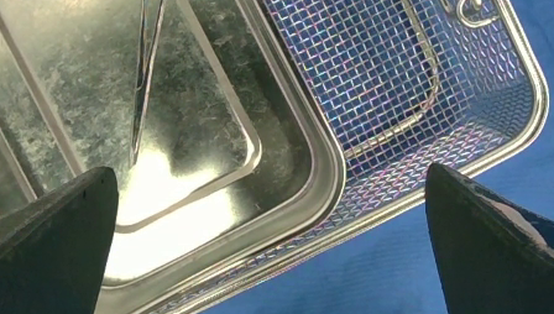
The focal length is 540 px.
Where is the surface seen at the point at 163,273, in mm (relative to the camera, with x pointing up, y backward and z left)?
(-60, -284, 59)

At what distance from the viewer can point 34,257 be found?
99mm

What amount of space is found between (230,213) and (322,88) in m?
0.084

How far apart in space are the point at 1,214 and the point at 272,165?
0.136 meters

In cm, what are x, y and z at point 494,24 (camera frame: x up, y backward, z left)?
(6.0, -23.8, -9.8)

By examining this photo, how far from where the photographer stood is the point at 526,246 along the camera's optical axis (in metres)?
0.091

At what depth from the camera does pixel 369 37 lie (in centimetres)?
29.3

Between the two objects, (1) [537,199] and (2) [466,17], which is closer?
(2) [466,17]

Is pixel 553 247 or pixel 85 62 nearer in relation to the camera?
pixel 553 247

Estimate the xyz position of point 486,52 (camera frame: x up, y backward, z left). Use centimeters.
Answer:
(5.1, -25.6, -10.2)

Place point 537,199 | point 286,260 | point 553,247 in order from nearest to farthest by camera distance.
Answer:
point 553,247 < point 286,260 < point 537,199

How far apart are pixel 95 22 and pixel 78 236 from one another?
188mm

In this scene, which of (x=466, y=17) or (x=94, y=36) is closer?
(x=466, y=17)

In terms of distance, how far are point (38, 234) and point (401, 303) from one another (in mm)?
246

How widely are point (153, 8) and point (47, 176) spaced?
4.16 inches

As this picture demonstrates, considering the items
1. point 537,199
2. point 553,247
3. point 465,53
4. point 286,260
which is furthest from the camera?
point 537,199

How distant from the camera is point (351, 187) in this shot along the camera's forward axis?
28.8cm

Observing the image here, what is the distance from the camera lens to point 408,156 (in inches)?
11.56

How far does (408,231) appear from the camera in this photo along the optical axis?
0.306 m

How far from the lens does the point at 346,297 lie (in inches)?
12.06

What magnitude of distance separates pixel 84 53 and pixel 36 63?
26mm

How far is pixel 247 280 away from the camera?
0.776ft

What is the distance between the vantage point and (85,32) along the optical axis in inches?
10.96
